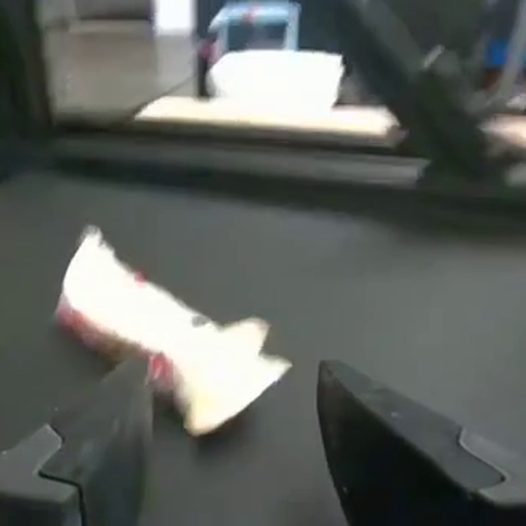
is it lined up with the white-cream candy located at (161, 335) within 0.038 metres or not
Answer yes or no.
Yes.

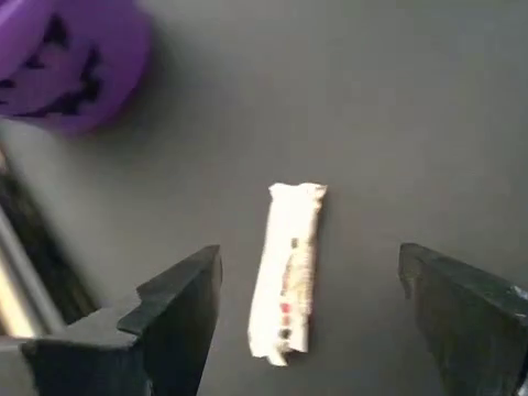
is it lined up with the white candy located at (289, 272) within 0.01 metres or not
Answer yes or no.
No.

